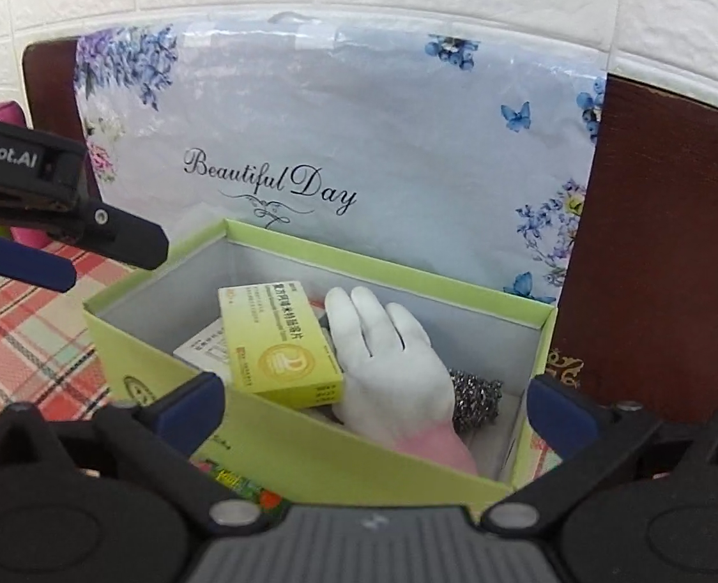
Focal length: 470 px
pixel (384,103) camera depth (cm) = 28.6
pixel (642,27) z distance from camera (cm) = 20.7
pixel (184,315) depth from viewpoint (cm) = 36.9
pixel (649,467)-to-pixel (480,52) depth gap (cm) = 17.0
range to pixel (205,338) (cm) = 33.8
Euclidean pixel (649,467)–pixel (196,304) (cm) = 36.3
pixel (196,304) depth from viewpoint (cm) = 38.2
